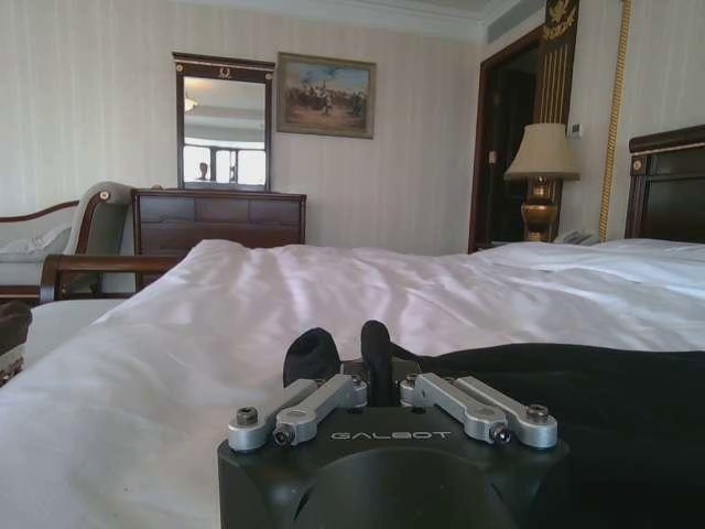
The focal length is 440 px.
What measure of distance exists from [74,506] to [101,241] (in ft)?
9.895

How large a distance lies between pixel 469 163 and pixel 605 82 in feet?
4.870

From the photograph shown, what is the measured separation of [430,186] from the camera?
384.3 centimetres

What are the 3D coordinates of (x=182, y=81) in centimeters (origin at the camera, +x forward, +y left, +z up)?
(318.9, 126.6, 139.3)

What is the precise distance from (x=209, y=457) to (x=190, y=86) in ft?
11.553

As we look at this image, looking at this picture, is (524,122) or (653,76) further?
(524,122)

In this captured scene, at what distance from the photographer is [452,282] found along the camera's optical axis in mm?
917

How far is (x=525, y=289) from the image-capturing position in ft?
2.905

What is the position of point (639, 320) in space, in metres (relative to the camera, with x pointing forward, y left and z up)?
(0.709, -0.467, -0.082)

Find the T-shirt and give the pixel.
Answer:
[573, 408]

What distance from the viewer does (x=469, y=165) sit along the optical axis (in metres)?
3.901

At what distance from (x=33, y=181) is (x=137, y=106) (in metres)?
0.905

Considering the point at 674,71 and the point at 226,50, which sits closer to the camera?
the point at 674,71

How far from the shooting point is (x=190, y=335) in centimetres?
44.1

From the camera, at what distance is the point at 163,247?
9.614 ft

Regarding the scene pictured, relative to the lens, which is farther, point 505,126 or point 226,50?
point 505,126

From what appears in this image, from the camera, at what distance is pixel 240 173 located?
11.231 feet

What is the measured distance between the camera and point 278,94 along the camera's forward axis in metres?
3.424
